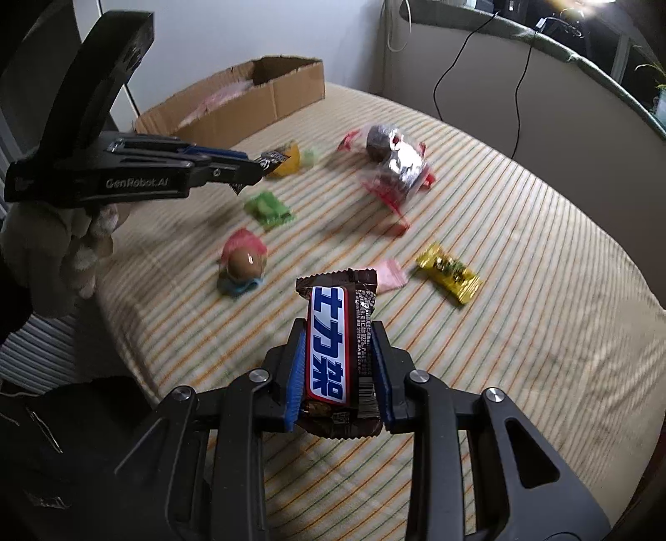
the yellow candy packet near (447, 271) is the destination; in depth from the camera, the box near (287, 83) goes closer
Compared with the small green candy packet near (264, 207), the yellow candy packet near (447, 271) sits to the right in the photo.
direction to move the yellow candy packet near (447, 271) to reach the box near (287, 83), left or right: left
